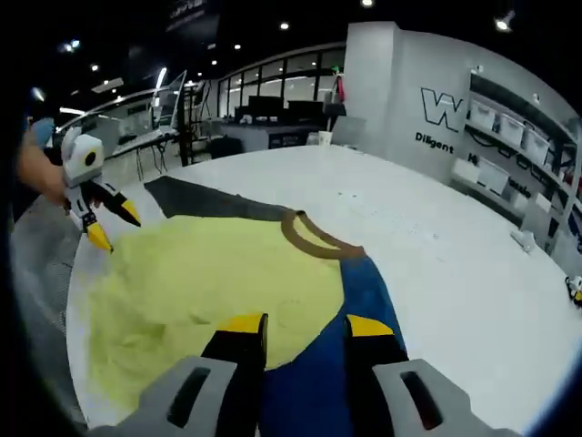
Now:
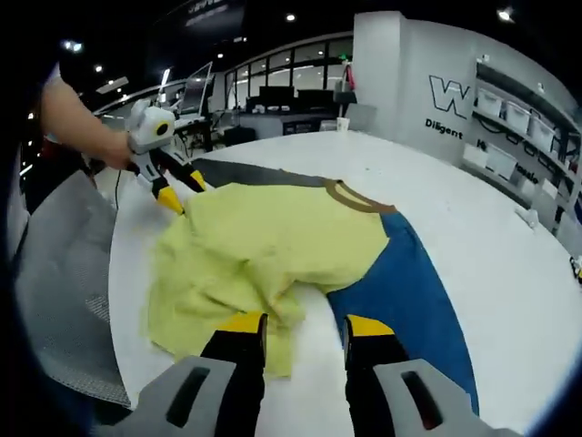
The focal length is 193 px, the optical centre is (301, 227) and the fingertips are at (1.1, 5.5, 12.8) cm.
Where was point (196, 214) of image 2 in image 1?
[130, 258]
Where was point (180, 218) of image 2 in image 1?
[112, 258]
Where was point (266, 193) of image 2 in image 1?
[212, 229]
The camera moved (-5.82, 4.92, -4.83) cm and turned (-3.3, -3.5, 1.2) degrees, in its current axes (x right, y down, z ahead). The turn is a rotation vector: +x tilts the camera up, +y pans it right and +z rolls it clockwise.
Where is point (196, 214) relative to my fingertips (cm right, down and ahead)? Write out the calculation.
Match in image 1: (130, 258)
Lens distortion: too large to triangulate
Depth: about 22.8 cm
Right of the camera: about -13.8 cm
Down from the camera: about -1.8 cm
Offset = (right, down, depth) - fingertips = (-13.8, -1.8, 22.8) - (1.1, 5.5, 12.8) = (-14.9, -7.3, 10.0) cm
Between the fingers? no
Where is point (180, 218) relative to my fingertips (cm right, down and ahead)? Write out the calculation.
Match in image 1: (112, 258)
Lens distortion: too large to triangulate
Depth: about 22.7 cm
Right of the camera: about -16.6 cm
Down from the camera: about -1.4 cm
Offset = (right, down, depth) - fingertips = (-16.6, -1.4, 22.7) - (1.1, 5.5, 12.8) = (-17.7, -6.9, 9.9) cm
Between the fingers? no
